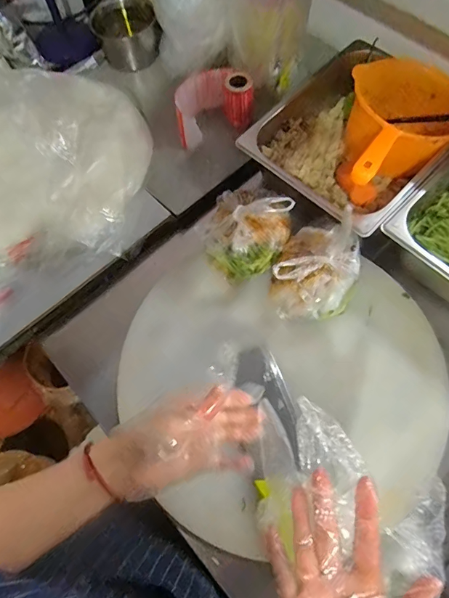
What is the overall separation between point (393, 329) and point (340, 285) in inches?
4.59

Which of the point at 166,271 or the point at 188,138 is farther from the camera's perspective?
the point at 188,138

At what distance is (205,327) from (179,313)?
0.046 meters

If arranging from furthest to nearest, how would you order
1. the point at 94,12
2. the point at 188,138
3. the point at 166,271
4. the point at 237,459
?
the point at 94,12 → the point at 188,138 → the point at 166,271 → the point at 237,459

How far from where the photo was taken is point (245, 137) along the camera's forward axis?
2.200 feet

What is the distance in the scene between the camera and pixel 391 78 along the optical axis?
0.691 m

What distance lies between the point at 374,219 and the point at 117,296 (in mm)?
432

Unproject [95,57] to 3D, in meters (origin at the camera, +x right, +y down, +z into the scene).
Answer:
(-0.270, -0.506, 0.852)

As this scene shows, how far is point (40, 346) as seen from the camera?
0.655 meters

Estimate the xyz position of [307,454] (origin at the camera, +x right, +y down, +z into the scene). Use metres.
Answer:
(0.070, 0.131, 0.343)

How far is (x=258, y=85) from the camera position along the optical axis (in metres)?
0.734

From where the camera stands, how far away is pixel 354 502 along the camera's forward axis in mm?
329

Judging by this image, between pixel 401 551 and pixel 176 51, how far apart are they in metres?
0.845

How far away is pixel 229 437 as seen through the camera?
42.8 cm

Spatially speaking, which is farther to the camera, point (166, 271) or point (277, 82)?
point (277, 82)

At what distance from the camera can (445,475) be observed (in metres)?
0.623

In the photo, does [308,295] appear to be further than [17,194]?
No

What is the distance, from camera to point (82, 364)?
71.9 centimetres

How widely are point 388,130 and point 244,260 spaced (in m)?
0.279

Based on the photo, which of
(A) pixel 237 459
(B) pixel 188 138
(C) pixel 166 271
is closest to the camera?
(A) pixel 237 459

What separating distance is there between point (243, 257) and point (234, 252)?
20 mm

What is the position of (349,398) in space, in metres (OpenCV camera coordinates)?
(0.177, 0.141, 0.577)

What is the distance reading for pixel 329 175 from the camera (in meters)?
0.686
